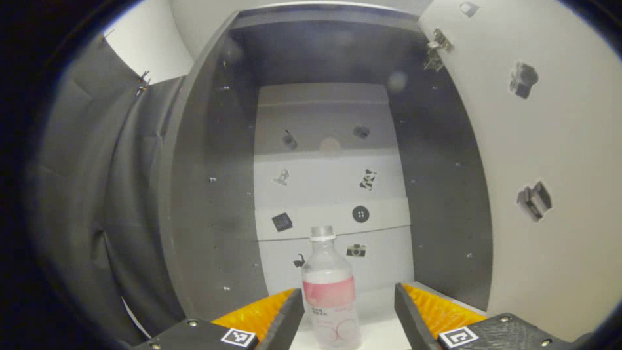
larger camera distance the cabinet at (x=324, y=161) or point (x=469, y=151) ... the cabinet at (x=324, y=161)
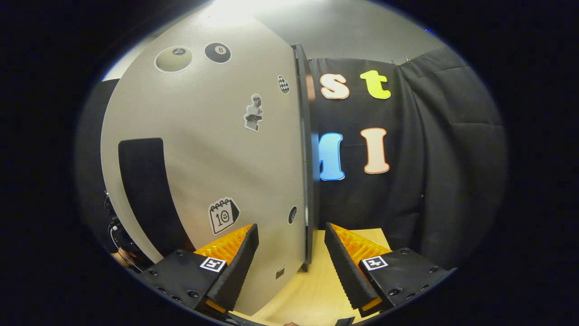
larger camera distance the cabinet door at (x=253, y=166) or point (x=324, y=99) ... point (x=324, y=99)
